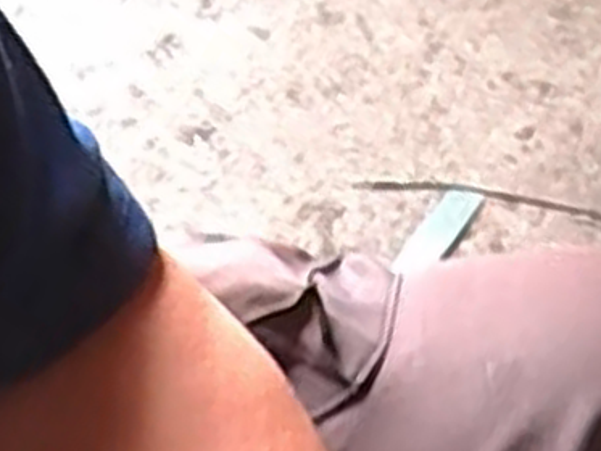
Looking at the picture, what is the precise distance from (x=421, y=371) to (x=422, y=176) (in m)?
0.687

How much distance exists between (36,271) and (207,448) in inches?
2.51

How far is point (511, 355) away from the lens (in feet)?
1.125

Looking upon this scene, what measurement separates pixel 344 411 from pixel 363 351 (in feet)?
0.065

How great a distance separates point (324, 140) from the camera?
3.536 feet

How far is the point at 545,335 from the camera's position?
34.6 centimetres

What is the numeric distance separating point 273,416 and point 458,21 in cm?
87.7

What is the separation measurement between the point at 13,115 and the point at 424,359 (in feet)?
0.437

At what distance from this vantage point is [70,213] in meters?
0.318

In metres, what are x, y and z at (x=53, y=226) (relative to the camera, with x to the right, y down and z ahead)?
(-0.062, 0.001, 0.317)

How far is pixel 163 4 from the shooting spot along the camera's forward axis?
125.6 cm

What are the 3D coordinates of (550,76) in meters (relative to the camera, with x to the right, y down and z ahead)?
(0.229, -0.137, 1.086)

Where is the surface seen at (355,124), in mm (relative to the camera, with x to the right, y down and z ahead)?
(50, -90, 1086)

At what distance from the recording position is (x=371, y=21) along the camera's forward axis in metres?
1.178

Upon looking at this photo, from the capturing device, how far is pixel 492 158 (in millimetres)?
1024

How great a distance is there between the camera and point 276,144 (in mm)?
1089

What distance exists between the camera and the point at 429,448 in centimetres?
33.8
